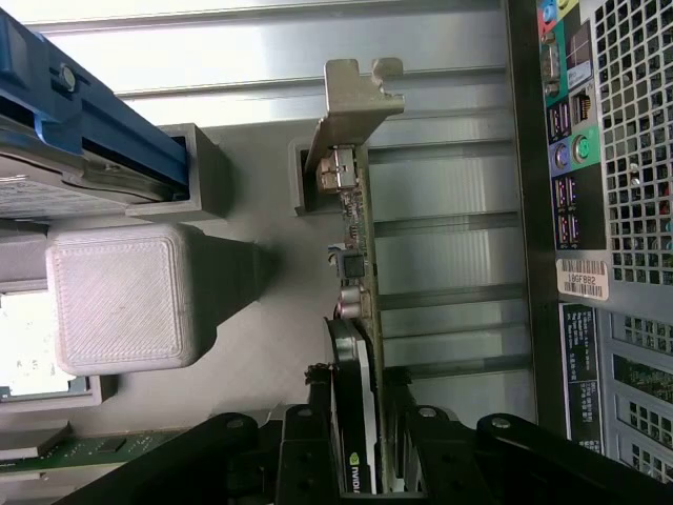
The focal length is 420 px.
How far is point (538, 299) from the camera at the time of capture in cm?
21.0

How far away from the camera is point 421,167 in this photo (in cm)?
22.4

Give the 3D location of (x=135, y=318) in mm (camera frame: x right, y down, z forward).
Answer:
(-37, 11, 77)

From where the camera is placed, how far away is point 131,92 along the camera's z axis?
0.219 metres

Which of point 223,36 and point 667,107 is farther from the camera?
point 223,36

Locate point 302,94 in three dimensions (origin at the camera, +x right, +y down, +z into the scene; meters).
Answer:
(-0.018, -0.088, 0.222)

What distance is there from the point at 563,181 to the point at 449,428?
0.150m

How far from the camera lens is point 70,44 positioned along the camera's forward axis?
22.0 cm

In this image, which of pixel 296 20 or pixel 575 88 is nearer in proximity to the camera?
pixel 575 88

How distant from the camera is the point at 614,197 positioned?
167mm

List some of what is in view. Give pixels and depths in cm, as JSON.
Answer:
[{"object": "gpu", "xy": [355, 226], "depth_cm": 15.1}, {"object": "slim green memory stick", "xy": [94, 451], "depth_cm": 19.9}, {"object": "computer case", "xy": [619, 159], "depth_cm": 16.1}, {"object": "grey holder tray", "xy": [263, 347], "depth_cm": 22.1}, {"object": "slatted metal table", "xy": [446, 247], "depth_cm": 22.5}, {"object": "silver hard drive", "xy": [42, 196], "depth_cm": 14.0}]

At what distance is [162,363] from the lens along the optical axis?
3.07 inches

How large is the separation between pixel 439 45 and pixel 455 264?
0.119 metres

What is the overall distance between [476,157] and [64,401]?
0.804 feet

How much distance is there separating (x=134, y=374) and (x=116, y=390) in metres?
0.013

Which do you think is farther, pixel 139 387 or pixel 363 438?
pixel 139 387

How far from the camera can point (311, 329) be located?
0.727 feet

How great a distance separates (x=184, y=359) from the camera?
0.257 ft
